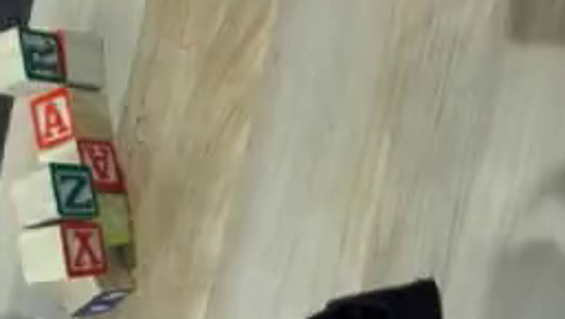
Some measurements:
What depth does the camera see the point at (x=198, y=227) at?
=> 0.486 m
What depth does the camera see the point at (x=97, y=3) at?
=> 0.533 m
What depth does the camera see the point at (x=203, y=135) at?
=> 0.487 m
